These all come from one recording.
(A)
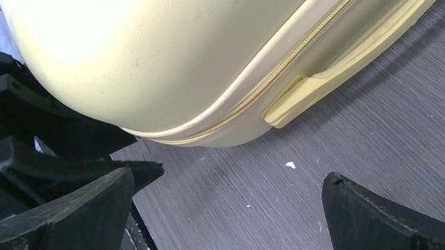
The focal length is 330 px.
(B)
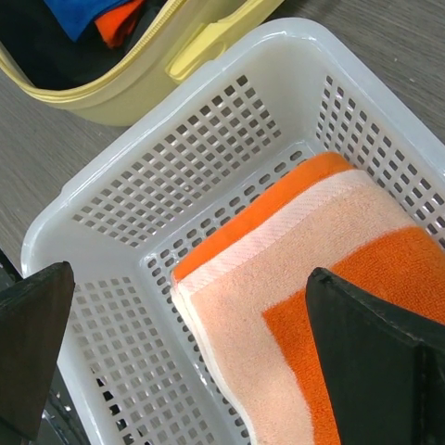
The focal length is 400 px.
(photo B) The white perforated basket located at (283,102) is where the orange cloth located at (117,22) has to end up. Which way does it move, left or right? right
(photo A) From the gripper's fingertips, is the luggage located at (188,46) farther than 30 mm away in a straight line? yep
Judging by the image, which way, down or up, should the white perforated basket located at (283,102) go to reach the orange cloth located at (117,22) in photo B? up
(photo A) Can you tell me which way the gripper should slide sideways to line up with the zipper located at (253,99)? right
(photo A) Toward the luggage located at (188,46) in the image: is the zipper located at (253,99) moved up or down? up
